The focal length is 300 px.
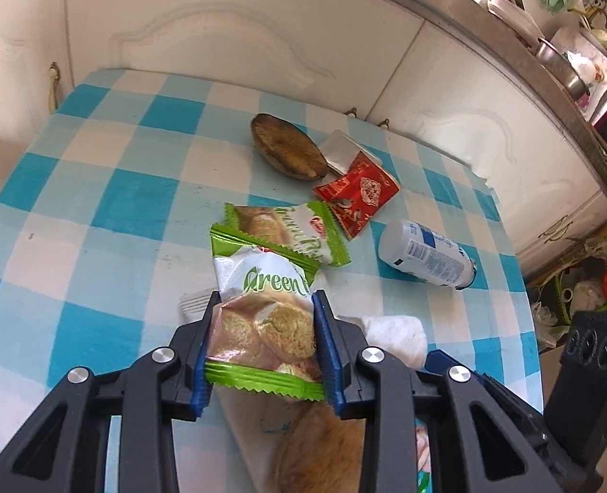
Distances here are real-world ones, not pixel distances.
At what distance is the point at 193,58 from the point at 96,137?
0.147 meters

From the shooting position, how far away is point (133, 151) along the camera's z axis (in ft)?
0.669

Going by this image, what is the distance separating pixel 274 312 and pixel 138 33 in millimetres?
325

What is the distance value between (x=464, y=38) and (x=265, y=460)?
434 millimetres

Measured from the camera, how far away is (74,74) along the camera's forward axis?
235 millimetres

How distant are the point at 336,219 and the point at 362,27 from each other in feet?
0.700

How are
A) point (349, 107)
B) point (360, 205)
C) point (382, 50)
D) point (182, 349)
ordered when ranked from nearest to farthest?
point (182, 349) < point (360, 205) < point (382, 50) < point (349, 107)

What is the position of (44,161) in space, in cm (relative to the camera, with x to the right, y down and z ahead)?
(-21.3, -6.7, 16.4)

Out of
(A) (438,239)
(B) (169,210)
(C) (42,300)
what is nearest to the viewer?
(C) (42,300)

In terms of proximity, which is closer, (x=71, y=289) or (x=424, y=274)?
(x=71, y=289)

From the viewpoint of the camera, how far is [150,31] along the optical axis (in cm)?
21.9

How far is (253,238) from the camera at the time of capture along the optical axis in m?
0.128

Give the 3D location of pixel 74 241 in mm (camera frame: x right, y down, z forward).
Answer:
(-152, -1, 153)

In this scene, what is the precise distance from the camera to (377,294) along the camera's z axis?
0.226m

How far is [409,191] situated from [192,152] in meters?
0.233

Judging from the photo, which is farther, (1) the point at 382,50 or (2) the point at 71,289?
(1) the point at 382,50

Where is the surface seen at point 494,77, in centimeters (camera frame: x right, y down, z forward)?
(27.3, -22.1, 29.0)

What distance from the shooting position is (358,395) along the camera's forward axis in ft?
0.234

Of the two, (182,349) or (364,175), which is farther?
(364,175)

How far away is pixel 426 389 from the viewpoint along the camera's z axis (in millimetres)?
73

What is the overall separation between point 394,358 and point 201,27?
329 millimetres

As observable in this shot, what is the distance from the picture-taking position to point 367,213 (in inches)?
9.81

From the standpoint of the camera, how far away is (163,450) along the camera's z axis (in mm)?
47
